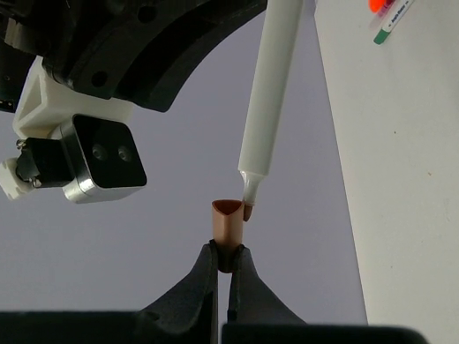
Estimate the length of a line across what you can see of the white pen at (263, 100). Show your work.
Real size: about 1.2 cm
Edges: (250, 98), (282, 104)
Apparent size = sqrt((282 - 250)^2 + (104 - 98)^2) = 33 px
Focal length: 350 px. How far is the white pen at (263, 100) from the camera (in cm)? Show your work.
Depth = focal length * real size / apparent size = 350 * 1.2 / 33 = 12.7 cm
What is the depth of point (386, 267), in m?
0.563
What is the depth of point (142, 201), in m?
0.712
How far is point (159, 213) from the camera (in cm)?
70.8
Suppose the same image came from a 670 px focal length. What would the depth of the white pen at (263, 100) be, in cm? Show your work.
Depth = focal length * real size / apparent size = 670 * 1.2 / 33 = 24.4 cm
